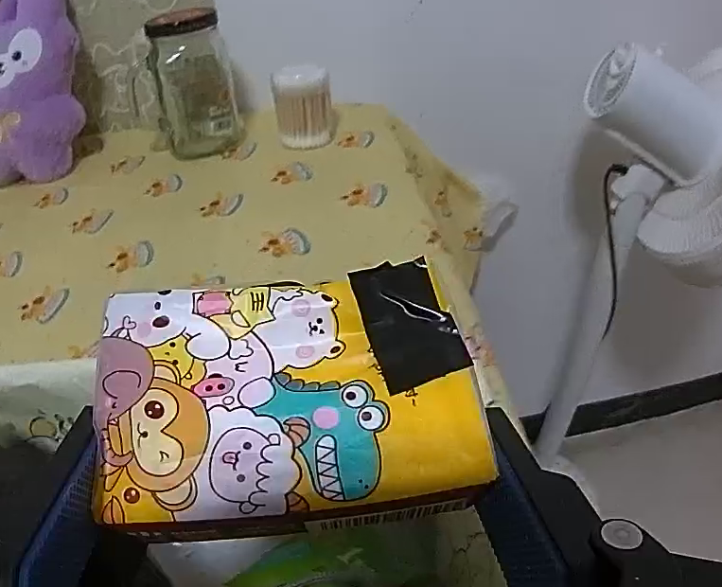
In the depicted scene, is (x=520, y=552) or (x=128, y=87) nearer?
(x=520, y=552)

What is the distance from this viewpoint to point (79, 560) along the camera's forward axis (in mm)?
80

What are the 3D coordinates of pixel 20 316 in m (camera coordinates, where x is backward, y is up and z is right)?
(-0.357, -0.018, -0.236)

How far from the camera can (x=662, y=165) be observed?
55.1 centimetres

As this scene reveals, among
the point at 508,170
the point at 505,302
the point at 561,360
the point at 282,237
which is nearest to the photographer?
the point at 282,237

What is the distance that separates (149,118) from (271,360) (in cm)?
60.3

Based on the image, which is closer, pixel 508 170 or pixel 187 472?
pixel 187 472

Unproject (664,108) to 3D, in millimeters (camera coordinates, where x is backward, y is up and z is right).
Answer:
(-498, 175, 304)

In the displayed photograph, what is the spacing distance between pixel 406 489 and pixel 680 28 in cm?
77.7

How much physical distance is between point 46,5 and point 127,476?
58.6cm

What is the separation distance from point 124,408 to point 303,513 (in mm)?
38

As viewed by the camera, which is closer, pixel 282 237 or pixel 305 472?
pixel 305 472

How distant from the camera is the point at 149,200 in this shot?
18.92 inches

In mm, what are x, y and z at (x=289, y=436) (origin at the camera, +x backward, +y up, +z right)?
(-99, -25, -12)

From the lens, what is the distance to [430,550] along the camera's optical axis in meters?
0.19

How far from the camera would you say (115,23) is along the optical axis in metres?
0.55

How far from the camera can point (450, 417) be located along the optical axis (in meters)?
0.10

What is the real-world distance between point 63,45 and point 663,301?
3.203 ft

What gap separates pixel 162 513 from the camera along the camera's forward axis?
0.297 ft

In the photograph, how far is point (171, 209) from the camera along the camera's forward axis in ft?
1.52

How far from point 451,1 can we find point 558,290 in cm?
46.6

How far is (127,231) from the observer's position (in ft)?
1.44

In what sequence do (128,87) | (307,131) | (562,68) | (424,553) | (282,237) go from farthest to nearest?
(562,68)
(128,87)
(307,131)
(282,237)
(424,553)
